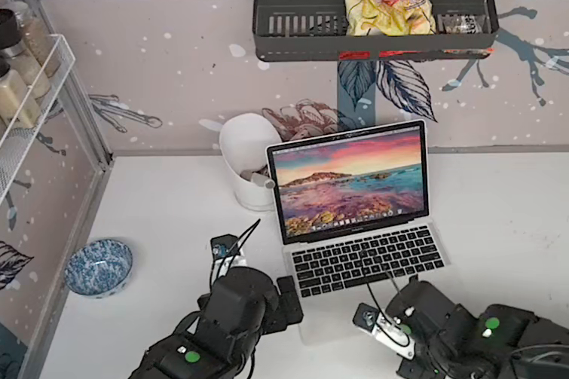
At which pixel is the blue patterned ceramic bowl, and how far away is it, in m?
(100, 267), 1.033 m
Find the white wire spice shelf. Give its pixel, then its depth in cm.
(4, 69), 76.7 cm
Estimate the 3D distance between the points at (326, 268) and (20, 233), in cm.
55.7
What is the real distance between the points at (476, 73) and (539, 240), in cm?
37.2
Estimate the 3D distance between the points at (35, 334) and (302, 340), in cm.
49.6
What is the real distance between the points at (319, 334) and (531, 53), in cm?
71.0
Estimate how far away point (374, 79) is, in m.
1.166
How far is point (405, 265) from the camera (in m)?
1.035
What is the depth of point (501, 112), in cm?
123.2
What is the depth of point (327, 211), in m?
1.060
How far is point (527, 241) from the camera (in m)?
1.086
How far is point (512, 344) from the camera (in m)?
0.568
